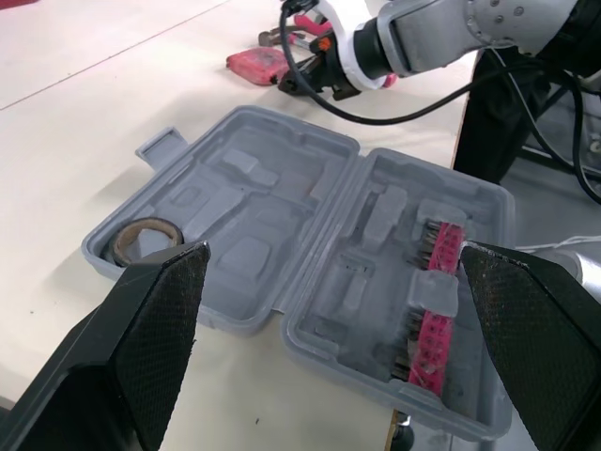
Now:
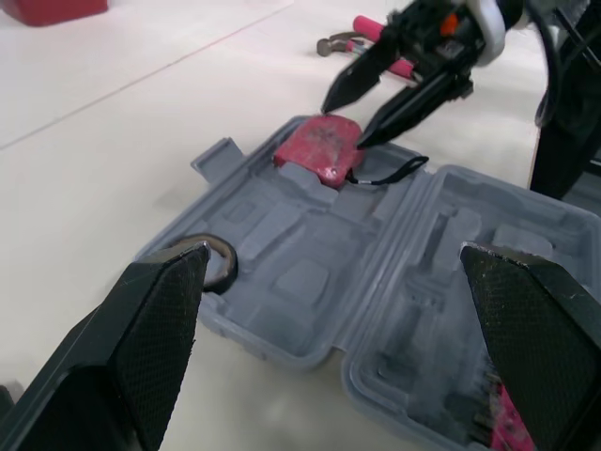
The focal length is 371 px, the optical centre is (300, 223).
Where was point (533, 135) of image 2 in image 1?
[458, 121]
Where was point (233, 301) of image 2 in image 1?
hidden
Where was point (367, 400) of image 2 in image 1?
[302, 351]
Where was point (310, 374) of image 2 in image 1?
[253, 336]
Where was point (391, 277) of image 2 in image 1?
[325, 248]
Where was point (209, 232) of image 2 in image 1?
[156, 216]
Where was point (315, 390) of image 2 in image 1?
[258, 349]
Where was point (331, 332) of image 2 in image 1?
[271, 297]
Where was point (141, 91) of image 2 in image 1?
[82, 83]
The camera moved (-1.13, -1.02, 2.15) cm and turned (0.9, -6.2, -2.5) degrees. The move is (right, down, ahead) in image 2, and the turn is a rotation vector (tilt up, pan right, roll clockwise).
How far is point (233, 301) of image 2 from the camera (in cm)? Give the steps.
Match in image 1: hidden, so can't triangulate
Estimated depth ≈ 20.3 cm
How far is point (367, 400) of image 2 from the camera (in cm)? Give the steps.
Match in image 1: (302, 351)
Lens distortion: small
With the camera's turn undone = (302, 351) rotated by (-0.9, 6.2, 2.5) degrees = (337, 359)
Shift in y = 359 - 400 = -41 px
Pixels from centre = 359 - 223 = 136 px
Depth = (focal length · move down - pixels from centre · move ahead) / shift = (371 · (-1.02) - 136 · 2.15) / (-41) = (-378.42 - 292.4) / (-41) = -670.82 / (-41) = 16.4 cm
